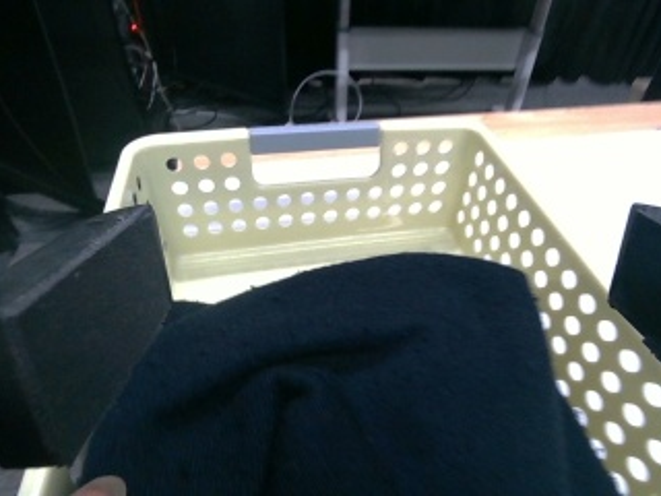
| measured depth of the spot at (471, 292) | 18 centimeters. |
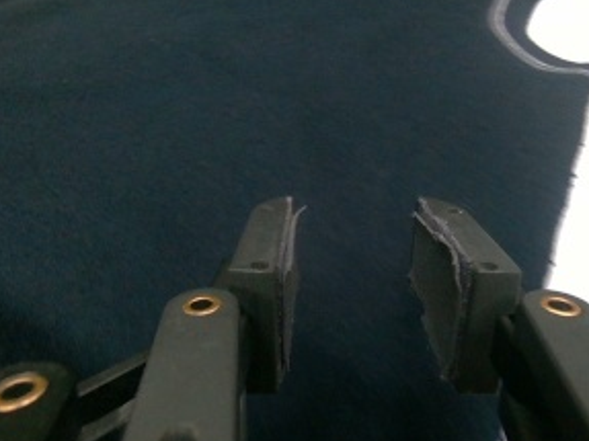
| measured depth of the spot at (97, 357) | 11 centimeters. |
